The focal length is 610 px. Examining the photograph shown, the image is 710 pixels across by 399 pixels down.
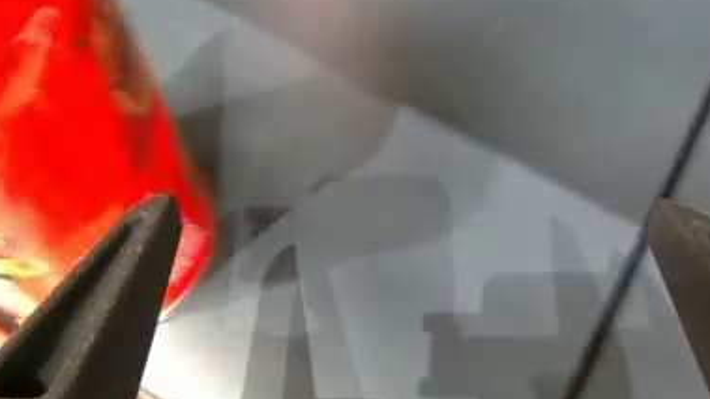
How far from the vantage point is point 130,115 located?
0.137 m

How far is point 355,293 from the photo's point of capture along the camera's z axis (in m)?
0.195

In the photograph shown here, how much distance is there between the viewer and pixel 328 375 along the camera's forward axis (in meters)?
0.184

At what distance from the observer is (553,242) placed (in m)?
0.201

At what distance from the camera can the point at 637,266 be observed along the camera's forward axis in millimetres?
196

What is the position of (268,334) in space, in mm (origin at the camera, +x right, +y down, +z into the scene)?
(-27, 42, 190)

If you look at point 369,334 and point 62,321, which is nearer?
point 62,321

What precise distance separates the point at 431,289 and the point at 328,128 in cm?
7.0

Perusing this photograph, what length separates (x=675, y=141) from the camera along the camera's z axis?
8.52 inches

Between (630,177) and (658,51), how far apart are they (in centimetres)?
5.8

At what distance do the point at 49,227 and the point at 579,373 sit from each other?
15.1cm

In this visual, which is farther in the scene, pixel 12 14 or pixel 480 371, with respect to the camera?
pixel 480 371

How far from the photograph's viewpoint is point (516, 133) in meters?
0.220

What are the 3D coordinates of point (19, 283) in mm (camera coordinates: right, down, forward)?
(-77, 20, 142)

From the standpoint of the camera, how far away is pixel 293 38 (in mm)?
238

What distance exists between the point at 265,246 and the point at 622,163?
0.420 ft

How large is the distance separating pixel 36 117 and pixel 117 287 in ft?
0.136

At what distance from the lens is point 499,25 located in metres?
0.241

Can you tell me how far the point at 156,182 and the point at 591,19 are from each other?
0.591ft

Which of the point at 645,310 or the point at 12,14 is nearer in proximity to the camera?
the point at 12,14

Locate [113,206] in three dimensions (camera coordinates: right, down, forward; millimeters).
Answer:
(-56, 2, 142)
